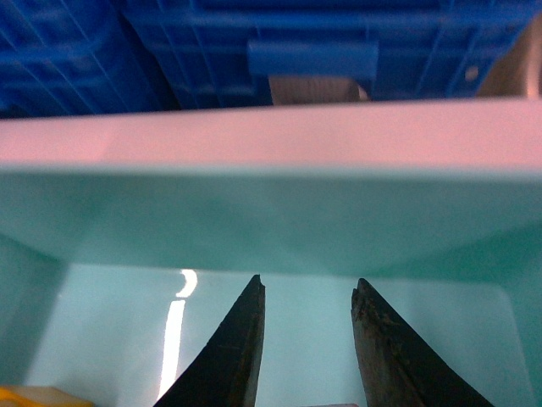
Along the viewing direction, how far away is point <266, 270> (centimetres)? Its depth is about 19.1 centimetres.
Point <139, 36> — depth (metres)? About 0.284 metres from the camera.
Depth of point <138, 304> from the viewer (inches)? 7.7 inches, roughly.
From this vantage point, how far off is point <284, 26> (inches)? About 9.8 inches.
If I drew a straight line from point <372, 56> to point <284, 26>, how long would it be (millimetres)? Approximately 68 millimetres.
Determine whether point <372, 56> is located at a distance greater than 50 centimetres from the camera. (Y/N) N.
